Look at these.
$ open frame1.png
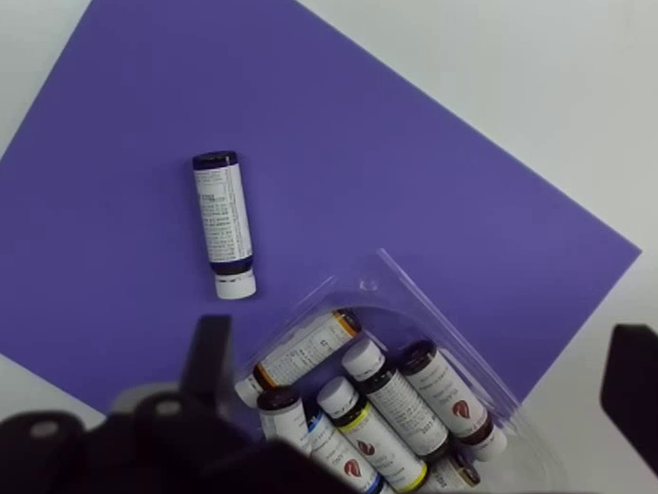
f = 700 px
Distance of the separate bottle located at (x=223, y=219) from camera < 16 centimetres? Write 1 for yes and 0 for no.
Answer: 0
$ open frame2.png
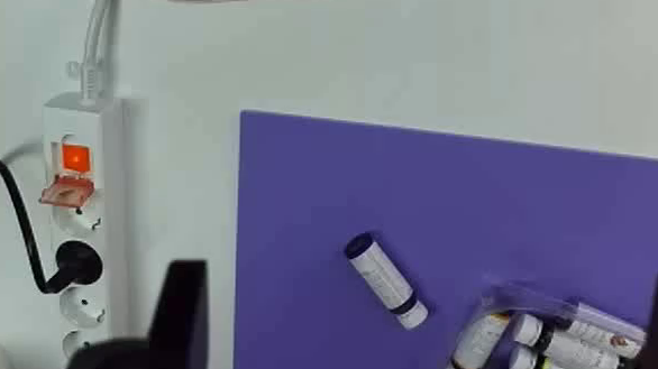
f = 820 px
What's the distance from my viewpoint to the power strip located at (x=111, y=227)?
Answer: 63.2 centimetres
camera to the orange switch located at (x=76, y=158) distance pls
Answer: 60.8 centimetres
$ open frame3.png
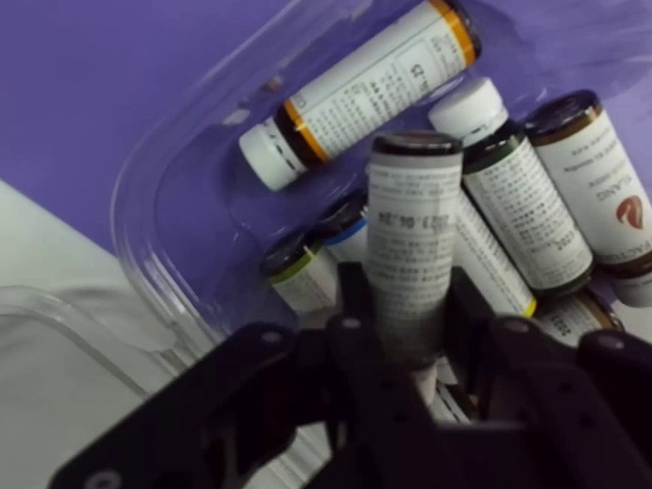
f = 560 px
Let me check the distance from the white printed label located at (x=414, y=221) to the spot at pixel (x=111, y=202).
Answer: 11.7 centimetres
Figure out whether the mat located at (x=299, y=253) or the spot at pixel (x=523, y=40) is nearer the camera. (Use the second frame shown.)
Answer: The spot at pixel (x=523, y=40)
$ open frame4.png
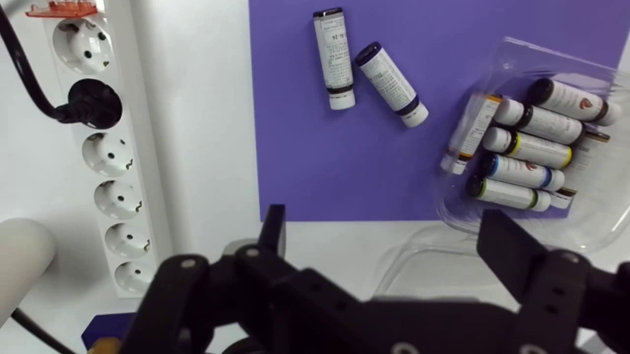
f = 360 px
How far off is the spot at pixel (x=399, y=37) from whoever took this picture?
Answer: 30.7 centimetres
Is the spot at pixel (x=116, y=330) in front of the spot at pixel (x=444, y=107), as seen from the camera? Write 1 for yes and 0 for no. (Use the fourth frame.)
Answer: 0
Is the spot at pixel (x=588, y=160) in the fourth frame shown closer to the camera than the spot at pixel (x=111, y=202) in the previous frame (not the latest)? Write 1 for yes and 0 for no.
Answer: 0
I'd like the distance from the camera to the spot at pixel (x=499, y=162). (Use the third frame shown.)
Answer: 17.6 centimetres
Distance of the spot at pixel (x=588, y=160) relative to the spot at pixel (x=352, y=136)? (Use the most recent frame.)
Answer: 22.3 centimetres
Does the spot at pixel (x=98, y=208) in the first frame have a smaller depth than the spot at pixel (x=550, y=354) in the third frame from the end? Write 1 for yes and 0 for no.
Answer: 1
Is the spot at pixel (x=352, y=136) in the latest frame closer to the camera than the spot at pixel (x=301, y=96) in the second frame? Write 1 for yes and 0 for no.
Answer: 1
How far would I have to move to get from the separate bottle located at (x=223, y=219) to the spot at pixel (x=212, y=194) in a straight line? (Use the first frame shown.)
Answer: 1.4 centimetres
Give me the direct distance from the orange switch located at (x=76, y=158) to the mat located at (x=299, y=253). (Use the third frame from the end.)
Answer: 18.4 centimetres
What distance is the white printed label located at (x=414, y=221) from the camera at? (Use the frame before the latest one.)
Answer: 14.4 centimetres
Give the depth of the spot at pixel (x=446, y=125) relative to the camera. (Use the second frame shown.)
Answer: 58.1 centimetres
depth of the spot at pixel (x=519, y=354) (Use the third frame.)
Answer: 11.7 centimetres
